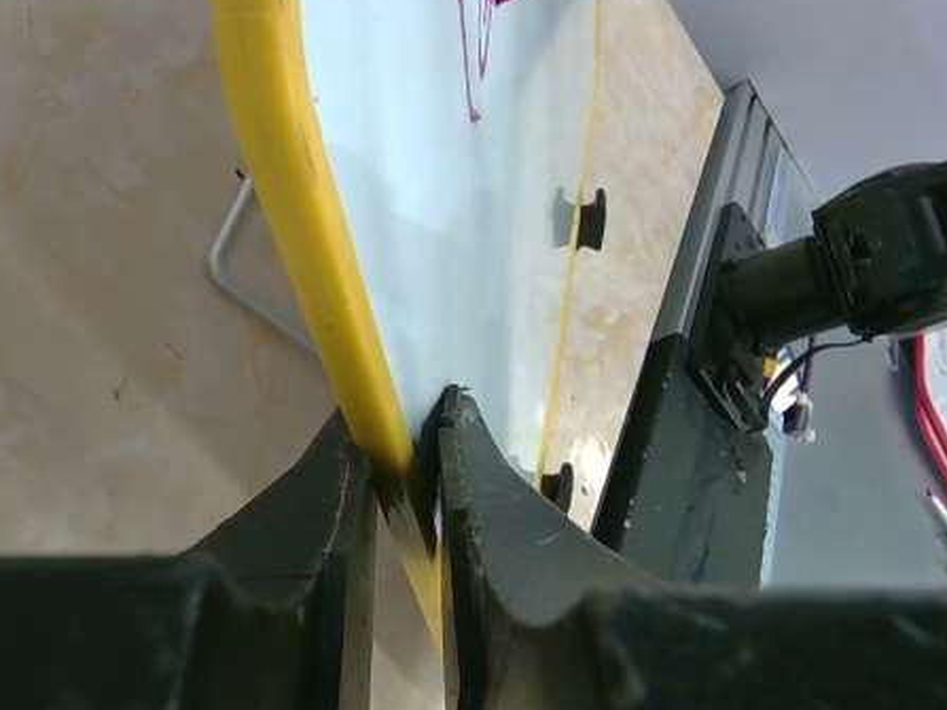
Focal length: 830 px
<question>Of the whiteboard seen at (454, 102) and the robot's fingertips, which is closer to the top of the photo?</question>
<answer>the whiteboard seen at (454, 102)</answer>
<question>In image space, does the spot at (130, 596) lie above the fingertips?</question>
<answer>no</answer>
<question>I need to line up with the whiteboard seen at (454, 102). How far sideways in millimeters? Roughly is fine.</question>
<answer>7 millimetres to the right</answer>
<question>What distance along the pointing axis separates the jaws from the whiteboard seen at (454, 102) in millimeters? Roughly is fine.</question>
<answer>~30 millimetres</answer>
